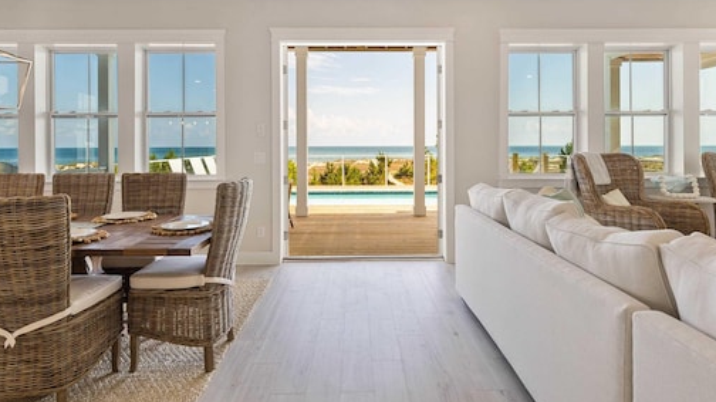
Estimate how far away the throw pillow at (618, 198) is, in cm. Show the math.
Endpoints: (602, 195), (631, 204)
Real size ≈ 25.9 cm
Apparent size = sqrt((631 - 602)^2 + (204 - 195)^2) = 30 px
Focal length ≈ 490 px
Depth = focal length * real size / apparent size = 490 * 25.9 / 30 = 423.0 cm
